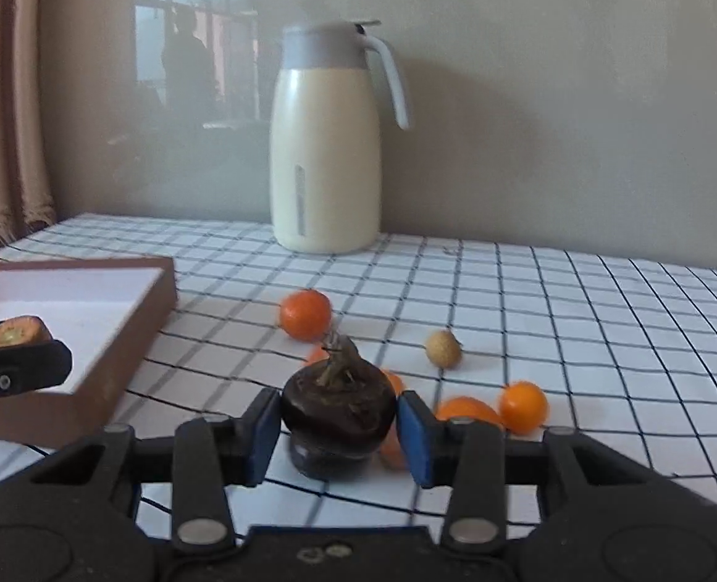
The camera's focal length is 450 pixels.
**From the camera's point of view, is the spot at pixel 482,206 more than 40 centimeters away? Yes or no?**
Yes.

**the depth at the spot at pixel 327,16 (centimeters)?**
55 centimeters, roughly.

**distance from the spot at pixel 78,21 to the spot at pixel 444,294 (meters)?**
It comes to 0.82 meters.

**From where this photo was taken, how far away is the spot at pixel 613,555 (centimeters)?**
Estimated at 5 centimeters.

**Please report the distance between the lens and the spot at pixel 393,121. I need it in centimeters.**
Around 59 centimeters.

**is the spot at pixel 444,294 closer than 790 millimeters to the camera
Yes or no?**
Yes.

